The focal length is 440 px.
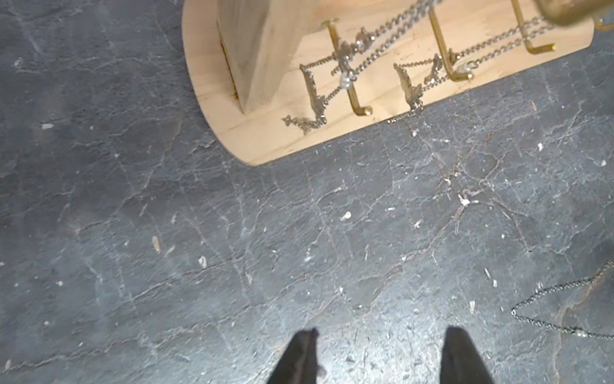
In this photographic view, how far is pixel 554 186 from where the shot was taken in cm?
25.6

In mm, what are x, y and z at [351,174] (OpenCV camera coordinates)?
(24, -10, 230)

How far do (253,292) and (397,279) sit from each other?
0.074 metres

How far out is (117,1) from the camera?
0.206 metres

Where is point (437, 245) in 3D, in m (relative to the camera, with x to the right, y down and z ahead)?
(0.073, 0.027, 0.241)

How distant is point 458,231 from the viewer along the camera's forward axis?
0.243 meters

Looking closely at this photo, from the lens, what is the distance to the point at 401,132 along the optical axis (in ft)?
0.771

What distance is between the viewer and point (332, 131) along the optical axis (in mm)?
215

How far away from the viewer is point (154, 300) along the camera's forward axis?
21.4 centimetres

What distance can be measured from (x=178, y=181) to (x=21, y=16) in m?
0.093

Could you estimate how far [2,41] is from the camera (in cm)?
19.9

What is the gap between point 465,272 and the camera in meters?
0.244

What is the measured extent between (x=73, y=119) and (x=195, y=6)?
2.73 inches

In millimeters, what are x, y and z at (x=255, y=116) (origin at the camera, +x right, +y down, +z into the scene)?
(-23, -34, 207)

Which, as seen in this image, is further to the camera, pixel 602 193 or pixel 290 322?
pixel 602 193

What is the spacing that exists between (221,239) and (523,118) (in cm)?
18.6

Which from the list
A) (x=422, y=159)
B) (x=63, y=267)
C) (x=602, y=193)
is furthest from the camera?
(x=602, y=193)

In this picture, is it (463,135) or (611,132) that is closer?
(463,135)

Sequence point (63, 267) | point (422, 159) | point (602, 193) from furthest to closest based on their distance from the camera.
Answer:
point (602, 193)
point (422, 159)
point (63, 267)

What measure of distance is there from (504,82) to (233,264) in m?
0.182

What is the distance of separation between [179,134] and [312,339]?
140mm

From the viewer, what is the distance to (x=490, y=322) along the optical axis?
9.75 inches

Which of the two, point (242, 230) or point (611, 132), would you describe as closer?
point (242, 230)
